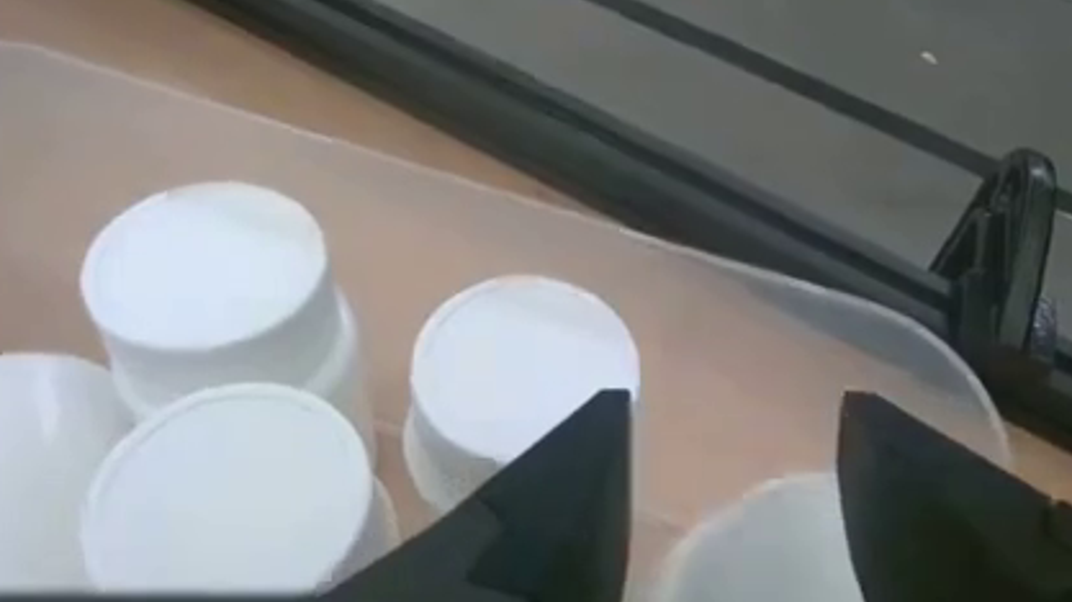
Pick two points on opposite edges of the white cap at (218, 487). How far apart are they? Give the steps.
True span ≈ 3.7 cm
Edge pixels: (93, 487), (371, 487)
Span in the image = 371 - 93 = 278 px
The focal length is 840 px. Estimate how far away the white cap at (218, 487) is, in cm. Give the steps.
Distance from the camera = focal length * true span / span in the image = 840 * 3.7 / 278 = 11.2 cm
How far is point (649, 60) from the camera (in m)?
1.705
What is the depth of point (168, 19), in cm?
27.3
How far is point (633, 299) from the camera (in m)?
0.241
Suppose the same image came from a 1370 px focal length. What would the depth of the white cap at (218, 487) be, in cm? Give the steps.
Distance from the camera = focal length * true span / span in the image = 1370 * 3.7 / 278 = 18.2 cm
